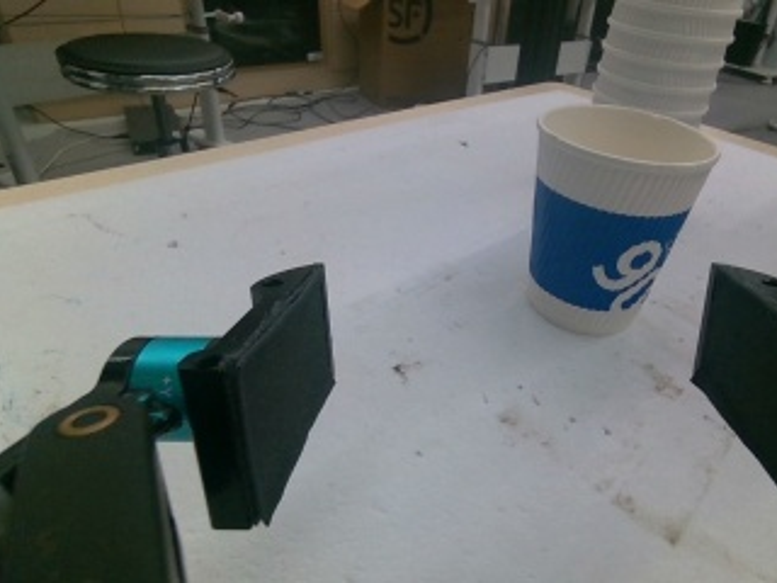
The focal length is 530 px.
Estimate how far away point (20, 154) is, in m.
1.400
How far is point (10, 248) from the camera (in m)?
0.268
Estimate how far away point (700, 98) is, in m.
0.332
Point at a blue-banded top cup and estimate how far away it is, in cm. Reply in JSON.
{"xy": [627, 161], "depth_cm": 20.3}
